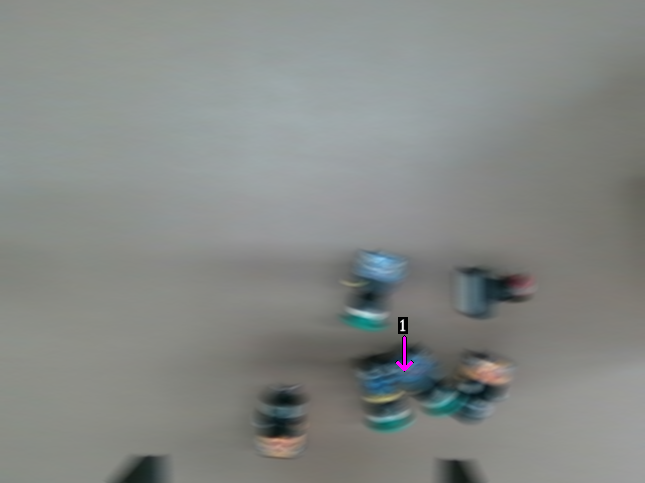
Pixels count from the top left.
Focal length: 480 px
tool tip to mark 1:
35 cm
